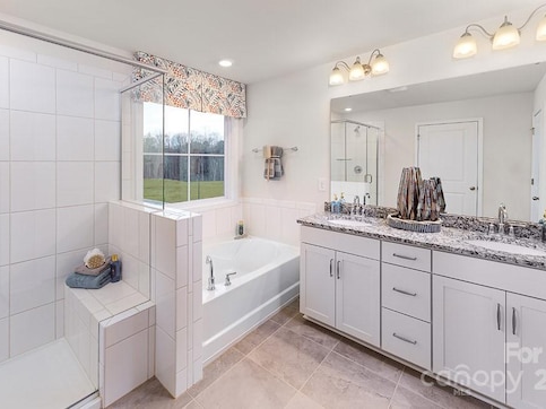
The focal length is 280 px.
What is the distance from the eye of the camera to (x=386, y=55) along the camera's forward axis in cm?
240

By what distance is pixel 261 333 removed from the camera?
225cm

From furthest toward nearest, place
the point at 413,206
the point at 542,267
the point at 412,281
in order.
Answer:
the point at 413,206 > the point at 412,281 > the point at 542,267

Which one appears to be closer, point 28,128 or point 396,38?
point 28,128

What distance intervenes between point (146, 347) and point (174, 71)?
239 centimetres

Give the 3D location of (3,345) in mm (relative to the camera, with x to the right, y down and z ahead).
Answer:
(-1798, 938, 1782)

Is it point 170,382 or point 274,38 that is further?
point 274,38

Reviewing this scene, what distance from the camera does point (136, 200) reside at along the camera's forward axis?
2156mm

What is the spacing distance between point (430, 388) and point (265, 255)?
6.03ft

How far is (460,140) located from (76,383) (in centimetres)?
303

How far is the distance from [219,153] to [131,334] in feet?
7.47

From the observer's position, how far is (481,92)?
206cm

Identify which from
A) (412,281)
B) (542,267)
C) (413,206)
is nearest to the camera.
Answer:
(542,267)

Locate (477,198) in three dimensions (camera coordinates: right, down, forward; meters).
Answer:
(1.46, -0.05, 2.11)

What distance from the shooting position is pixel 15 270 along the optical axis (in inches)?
71.9

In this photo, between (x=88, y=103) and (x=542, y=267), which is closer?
(x=542, y=267)

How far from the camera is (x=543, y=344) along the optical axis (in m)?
1.42

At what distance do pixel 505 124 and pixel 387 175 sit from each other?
2.71ft

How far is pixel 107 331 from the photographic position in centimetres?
153

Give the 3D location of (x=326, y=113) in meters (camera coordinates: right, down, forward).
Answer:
(0.51, -0.90, 2.80)

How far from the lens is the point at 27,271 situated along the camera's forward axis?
188 cm

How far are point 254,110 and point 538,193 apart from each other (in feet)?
8.65

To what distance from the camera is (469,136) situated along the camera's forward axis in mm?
2113
